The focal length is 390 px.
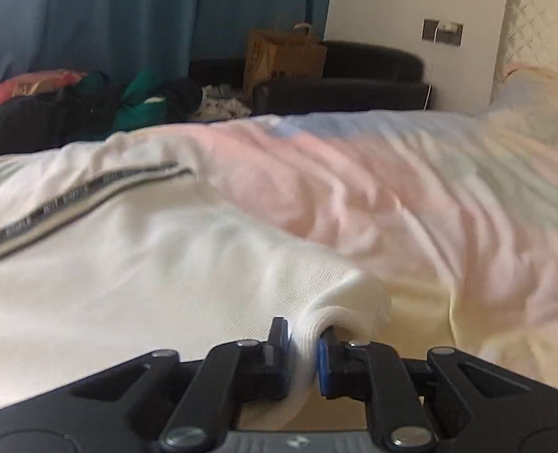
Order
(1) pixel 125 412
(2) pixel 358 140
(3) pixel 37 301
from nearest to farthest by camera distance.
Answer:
(1) pixel 125 412, (3) pixel 37 301, (2) pixel 358 140

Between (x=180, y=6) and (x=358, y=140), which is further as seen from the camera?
(x=180, y=6)

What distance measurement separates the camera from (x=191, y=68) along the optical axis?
1.380m

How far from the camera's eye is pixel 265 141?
45.1 centimetres

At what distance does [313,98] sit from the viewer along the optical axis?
0.967 m

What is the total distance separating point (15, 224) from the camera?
25.5cm

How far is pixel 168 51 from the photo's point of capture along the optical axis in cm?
131.3

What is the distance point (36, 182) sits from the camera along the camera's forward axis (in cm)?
33.4

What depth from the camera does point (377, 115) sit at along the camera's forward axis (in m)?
0.624

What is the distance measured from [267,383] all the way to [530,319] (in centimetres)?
24.4

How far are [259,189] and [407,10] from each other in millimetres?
1284

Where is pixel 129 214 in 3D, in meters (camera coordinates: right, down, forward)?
(-0.110, -0.010, 0.271)

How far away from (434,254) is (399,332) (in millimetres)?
94

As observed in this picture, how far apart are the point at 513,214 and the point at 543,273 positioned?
108 millimetres

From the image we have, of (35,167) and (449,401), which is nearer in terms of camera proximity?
(449,401)

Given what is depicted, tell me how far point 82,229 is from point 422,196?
1.042 ft

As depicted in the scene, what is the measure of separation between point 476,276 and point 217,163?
0.878 feet

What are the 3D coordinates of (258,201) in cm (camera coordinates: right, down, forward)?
(-1.8, -2.2, 33.0)

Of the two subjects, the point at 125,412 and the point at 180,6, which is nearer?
the point at 125,412

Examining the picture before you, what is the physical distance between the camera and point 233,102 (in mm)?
1244

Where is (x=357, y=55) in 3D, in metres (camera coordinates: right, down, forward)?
(0.296, -0.659, 1.365)

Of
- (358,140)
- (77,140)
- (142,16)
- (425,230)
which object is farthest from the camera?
(142,16)

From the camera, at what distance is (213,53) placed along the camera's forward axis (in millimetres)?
1419
